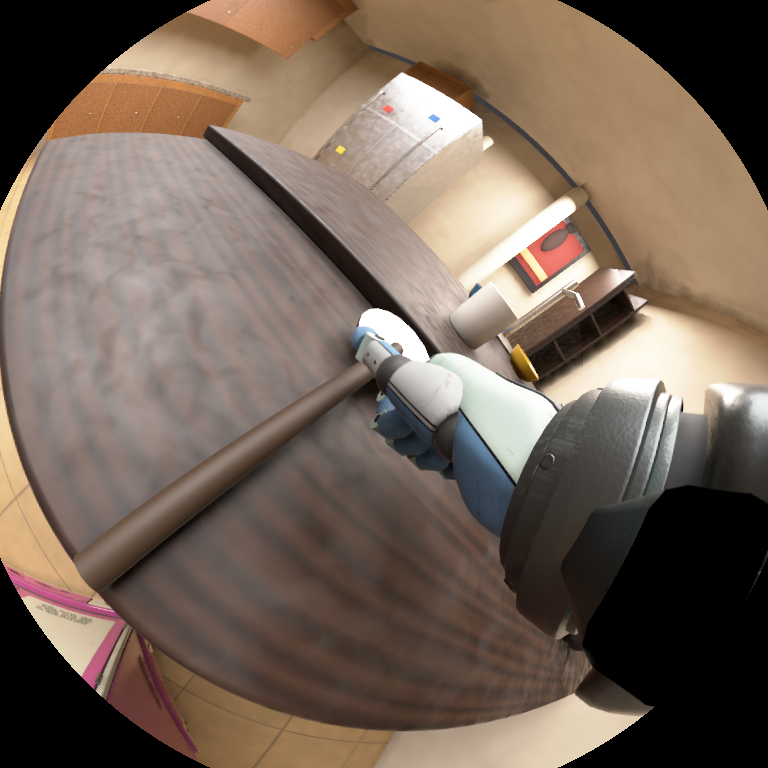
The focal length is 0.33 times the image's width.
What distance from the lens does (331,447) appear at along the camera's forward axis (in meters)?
0.153

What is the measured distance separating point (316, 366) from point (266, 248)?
14.2 centimetres

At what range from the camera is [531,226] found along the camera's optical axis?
2.010 metres

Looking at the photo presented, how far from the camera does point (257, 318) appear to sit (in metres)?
0.161

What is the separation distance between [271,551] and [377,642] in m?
0.084

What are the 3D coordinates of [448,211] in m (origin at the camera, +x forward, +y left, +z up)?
(2.538, -0.787, 2.105)

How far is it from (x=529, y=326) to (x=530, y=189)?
1725 mm

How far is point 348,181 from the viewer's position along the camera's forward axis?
62.2 centimetres

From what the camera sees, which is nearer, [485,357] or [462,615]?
[462,615]

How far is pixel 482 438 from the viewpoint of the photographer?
60mm

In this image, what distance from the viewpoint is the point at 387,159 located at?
4.536 ft

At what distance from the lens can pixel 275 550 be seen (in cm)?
9.5

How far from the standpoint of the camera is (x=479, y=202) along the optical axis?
2.351 meters

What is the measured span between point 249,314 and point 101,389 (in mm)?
112

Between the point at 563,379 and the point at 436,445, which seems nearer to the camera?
the point at 436,445

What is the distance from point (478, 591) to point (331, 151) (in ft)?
8.309

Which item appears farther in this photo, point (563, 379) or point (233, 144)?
point (563, 379)

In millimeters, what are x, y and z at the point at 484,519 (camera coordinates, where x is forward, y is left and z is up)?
(56, -26, -35)

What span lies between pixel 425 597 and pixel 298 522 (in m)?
0.107

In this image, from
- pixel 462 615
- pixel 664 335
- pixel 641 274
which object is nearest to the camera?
pixel 462 615

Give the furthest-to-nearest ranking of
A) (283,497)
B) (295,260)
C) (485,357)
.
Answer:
(485,357) > (295,260) > (283,497)

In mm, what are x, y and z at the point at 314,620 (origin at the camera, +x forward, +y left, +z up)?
(82, 34, -115)

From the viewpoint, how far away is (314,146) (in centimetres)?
254.7
